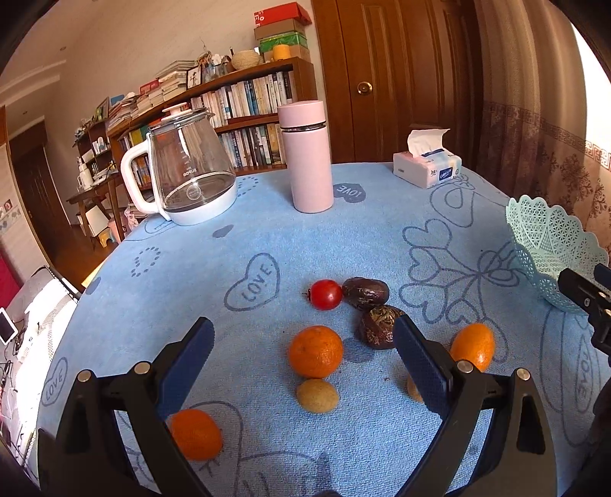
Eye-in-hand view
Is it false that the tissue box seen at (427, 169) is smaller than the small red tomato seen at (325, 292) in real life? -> yes
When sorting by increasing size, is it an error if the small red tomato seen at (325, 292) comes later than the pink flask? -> yes
